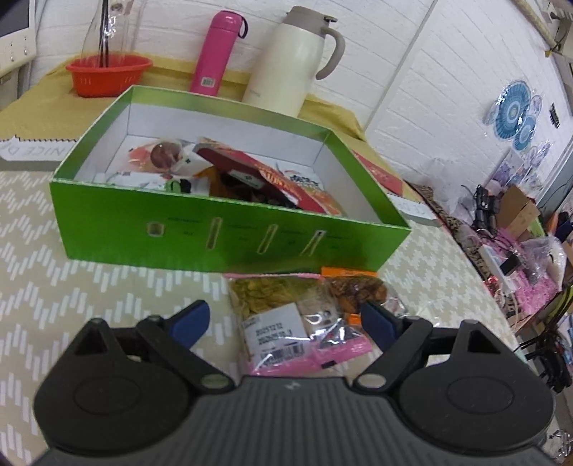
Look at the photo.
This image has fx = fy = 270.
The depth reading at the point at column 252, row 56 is 0.509m.
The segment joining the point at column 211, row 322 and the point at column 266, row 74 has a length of 0.494m.
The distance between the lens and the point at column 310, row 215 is 0.176m.
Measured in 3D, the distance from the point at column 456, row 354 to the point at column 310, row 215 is 0.127m.
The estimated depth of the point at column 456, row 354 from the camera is 0.066m.
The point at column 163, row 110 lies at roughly 0.271m from the camera.
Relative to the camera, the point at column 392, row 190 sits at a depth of 0.476m.
